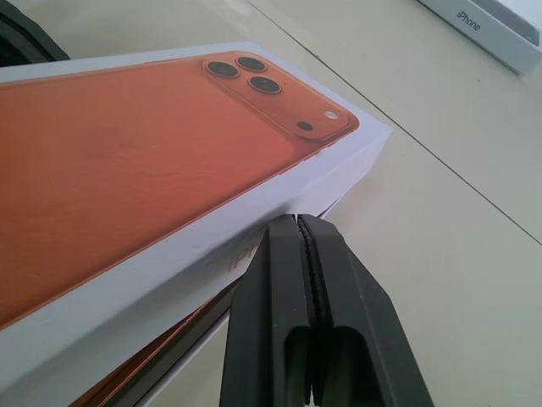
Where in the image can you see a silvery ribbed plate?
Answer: no silvery ribbed plate visible
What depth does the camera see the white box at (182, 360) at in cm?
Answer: approximately 11.0 centimetres
